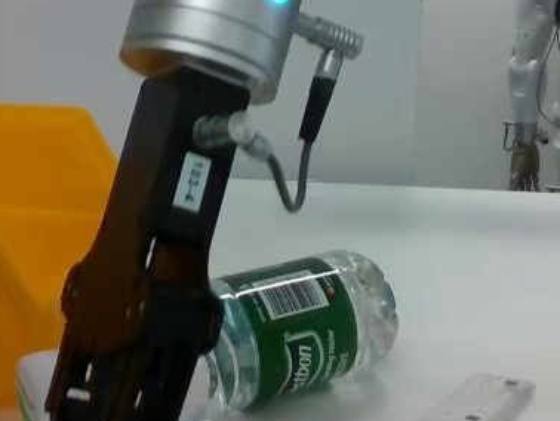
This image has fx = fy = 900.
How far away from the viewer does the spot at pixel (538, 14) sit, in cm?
Somewhere near 215.4 centimeters.

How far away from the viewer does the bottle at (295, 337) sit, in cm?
Somewhere near 40.4 centimeters.

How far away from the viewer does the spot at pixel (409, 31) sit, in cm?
Somewhere near 78.1 centimeters.

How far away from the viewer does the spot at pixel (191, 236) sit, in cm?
Somewhere near 29.7 centimeters.

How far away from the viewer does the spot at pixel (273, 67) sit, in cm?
Somewhere near 30.6 centimeters.

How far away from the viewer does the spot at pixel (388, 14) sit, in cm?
Somewhere near 77.7 centimeters.

